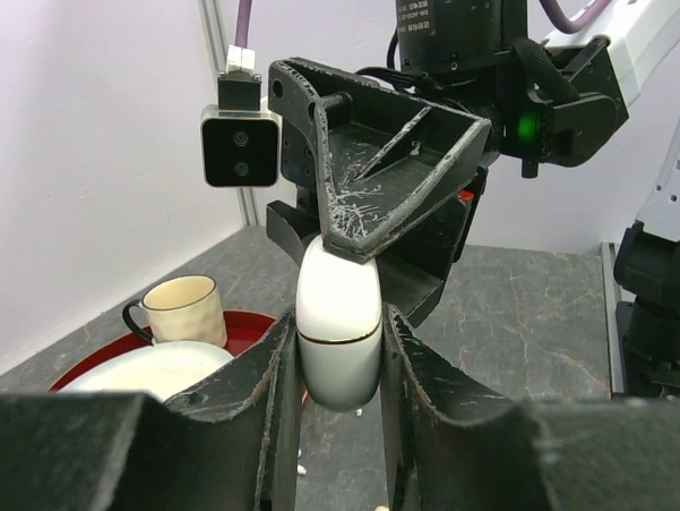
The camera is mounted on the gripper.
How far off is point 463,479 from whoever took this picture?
approx. 2.1 inches
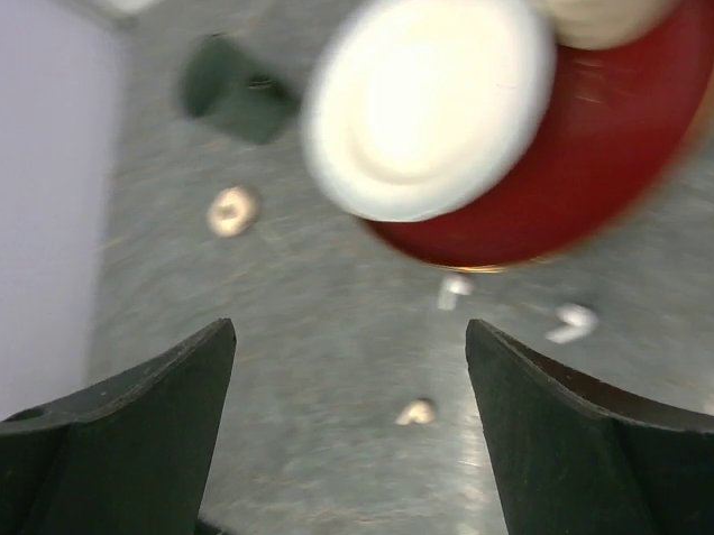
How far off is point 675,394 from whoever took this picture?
approx. 10.6 inches
